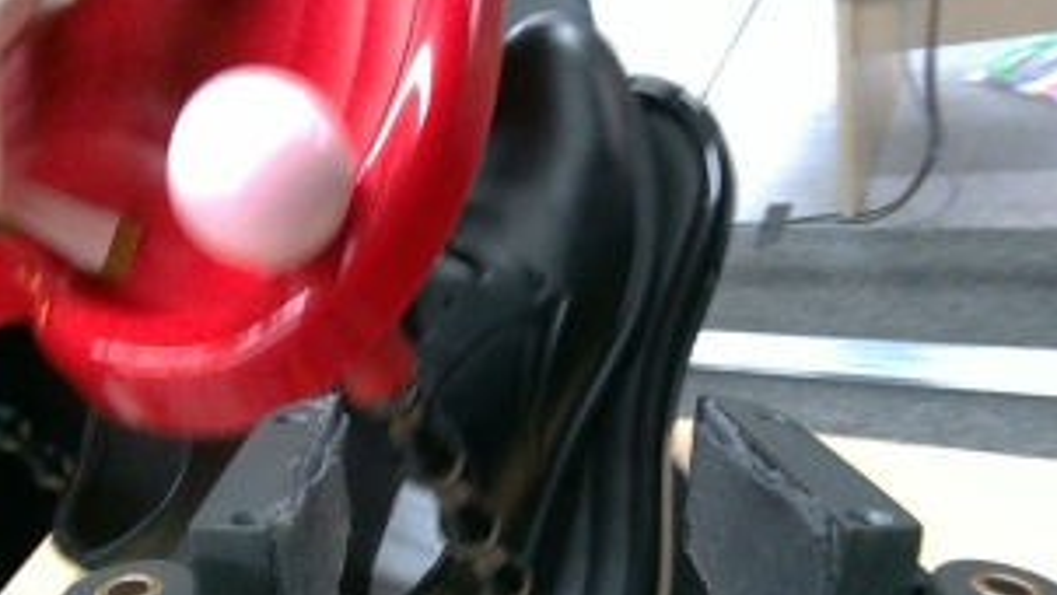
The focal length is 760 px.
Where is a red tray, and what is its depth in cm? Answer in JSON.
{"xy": [232, 341], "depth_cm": 14.7}
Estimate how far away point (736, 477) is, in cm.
8.8
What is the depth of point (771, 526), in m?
0.081
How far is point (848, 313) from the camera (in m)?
1.374
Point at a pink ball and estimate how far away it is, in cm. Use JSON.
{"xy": [257, 166], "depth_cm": 12.1}
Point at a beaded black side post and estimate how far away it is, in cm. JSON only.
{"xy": [488, 533], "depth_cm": 20.3}
